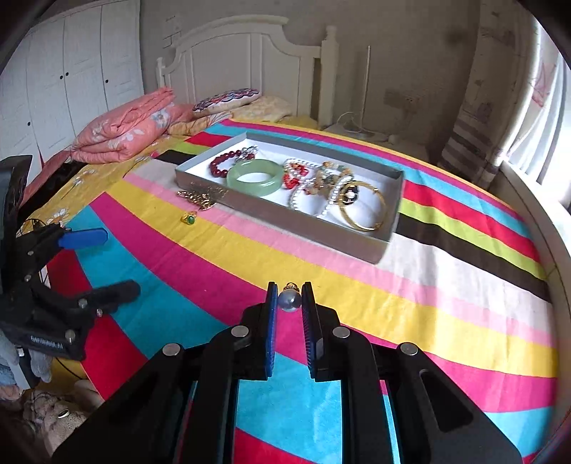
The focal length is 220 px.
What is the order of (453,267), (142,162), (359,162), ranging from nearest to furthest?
(453,267) < (359,162) < (142,162)

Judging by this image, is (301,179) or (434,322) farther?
(301,179)

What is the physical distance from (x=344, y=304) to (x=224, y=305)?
100mm

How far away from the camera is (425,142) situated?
898 millimetres

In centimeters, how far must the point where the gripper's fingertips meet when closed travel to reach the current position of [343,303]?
6.7

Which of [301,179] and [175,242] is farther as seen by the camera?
[301,179]

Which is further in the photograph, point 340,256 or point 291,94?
point 291,94

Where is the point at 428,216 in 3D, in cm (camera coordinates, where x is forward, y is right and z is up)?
(25.9, 19.6, 2.7)

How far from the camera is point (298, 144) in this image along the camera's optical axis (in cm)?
34.8

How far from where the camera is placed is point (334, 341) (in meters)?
0.07

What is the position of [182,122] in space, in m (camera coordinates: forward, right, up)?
(1.000, -0.575, 0.623)

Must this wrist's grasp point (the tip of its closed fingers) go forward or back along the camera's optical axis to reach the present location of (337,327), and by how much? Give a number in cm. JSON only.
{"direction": "back", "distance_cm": 4.9}

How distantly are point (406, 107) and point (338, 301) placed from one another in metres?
1.11

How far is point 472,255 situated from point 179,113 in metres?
1.49

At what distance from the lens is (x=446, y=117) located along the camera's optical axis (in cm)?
75.7

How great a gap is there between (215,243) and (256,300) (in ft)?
0.26

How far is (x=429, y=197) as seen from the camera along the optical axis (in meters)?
0.29

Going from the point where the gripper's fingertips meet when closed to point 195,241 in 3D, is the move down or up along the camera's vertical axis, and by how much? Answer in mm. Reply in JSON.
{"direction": "up", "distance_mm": 30}

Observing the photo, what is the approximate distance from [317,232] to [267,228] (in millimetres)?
57

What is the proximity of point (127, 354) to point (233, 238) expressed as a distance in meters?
0.16

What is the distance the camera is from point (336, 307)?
0.17 meters

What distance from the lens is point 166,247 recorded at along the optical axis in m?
0.22

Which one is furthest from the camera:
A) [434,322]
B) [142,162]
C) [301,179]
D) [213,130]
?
[142,162]

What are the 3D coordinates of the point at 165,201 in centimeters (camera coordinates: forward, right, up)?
(27.8, -17.5, 5.0)

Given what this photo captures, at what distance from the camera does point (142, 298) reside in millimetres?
169

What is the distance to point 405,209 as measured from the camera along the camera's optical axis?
0.883 ft

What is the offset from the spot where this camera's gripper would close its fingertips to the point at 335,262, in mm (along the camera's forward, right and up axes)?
(75, 44, 11)
